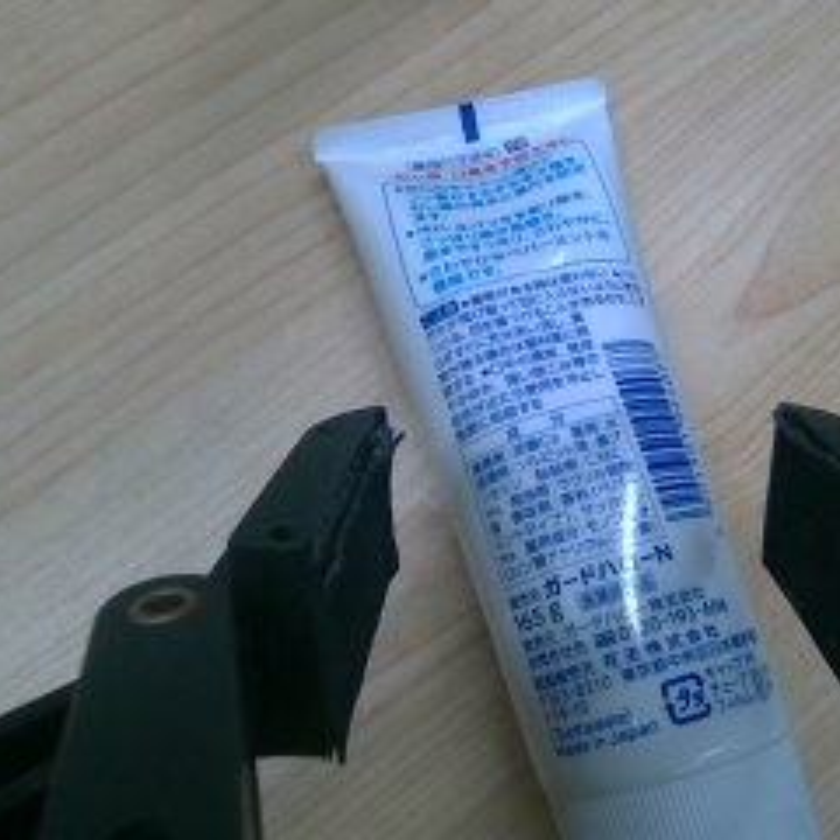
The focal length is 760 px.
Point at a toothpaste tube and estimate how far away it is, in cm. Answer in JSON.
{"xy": [554, 435], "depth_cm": 12.0}
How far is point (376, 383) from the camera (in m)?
0.152
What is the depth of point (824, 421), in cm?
9.3
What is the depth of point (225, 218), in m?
0.159
